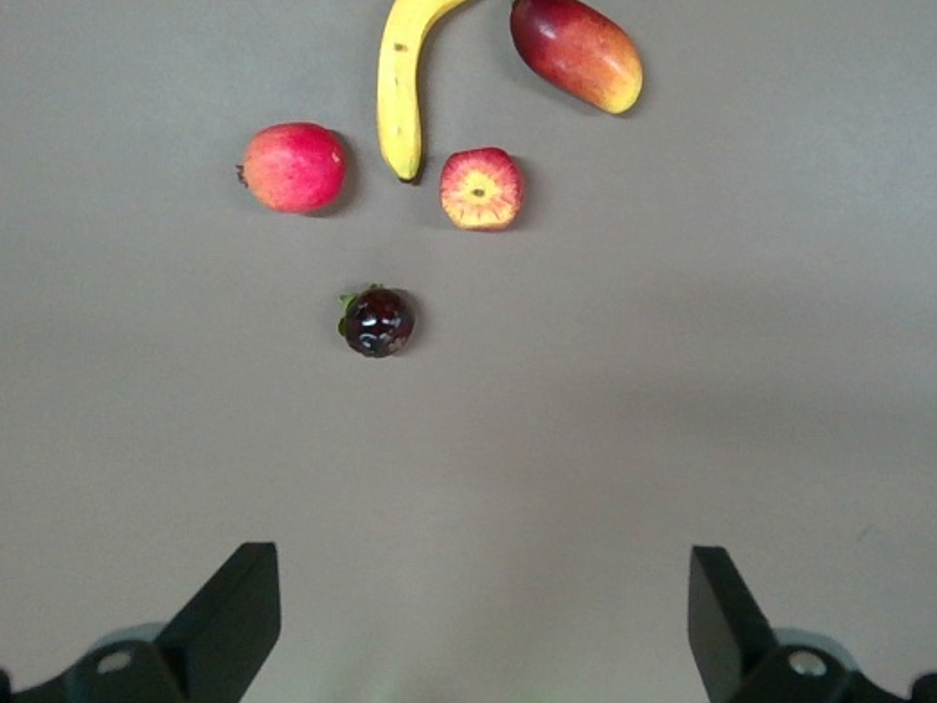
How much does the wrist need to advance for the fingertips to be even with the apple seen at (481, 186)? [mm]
Along the gripper's pointing direction, the apple seen at (481, 186) lies ahead of the fingertips by 399 millimetres.
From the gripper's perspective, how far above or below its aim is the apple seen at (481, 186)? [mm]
In the tool frame, the apple seen at (481, 186)'s up/down displacement from the approach line is 132 millimetres up.
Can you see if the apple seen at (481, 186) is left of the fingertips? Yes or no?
Yes
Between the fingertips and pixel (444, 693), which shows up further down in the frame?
Pixel (444, 693) is further down in the frame.
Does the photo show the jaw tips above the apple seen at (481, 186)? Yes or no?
No.
